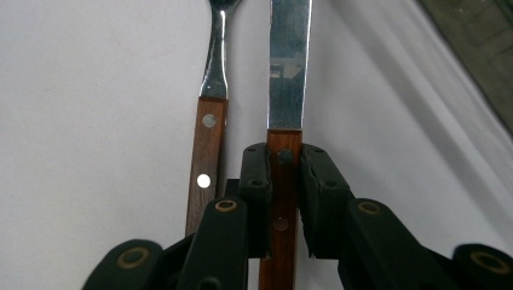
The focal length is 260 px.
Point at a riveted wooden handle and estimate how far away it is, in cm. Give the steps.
Location: (212, 105)
Edge pixels: (192, 165), (219, 168)
Size in pixels = √((219 − 192)² + (168 − 165)²) = 27 px
Real size ≈ 1.2 cm
Distance = focal length × real size ÷ size in pixels = 260 × 1.2 ÷ 27 = 11.6 cm
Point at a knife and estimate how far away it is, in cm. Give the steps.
Location: (290, 45)
Edge pixels: (267, 144), (300, 145)
Size in pixels = √((300 − 267)² + (145 − 144)²) = 33 px
Real size ≈ 1.1 cm
Distance = focal length × real size ÷ size in pixels = 260 × 1.1 ÷ 33 = 8.7 cm
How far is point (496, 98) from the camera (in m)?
0.113
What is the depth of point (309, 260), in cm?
11.8
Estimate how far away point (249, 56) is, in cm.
12.0
